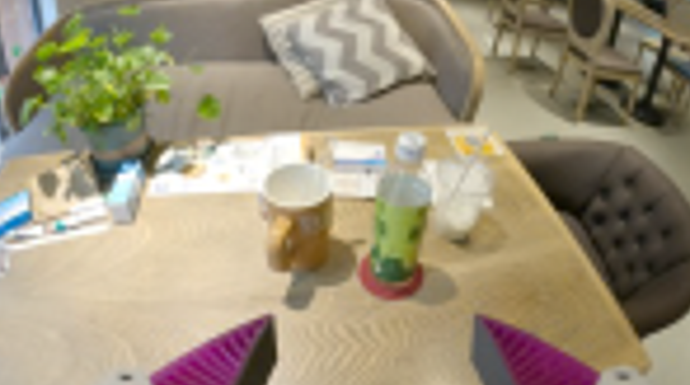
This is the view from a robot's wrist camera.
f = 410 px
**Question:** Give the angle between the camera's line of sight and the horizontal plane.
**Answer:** 41 degrees

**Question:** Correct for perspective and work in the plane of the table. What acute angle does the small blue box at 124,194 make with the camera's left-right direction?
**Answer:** 81 degrees

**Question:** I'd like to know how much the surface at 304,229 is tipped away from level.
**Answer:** 88 degrees

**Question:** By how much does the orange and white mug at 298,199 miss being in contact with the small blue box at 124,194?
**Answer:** 246 mm

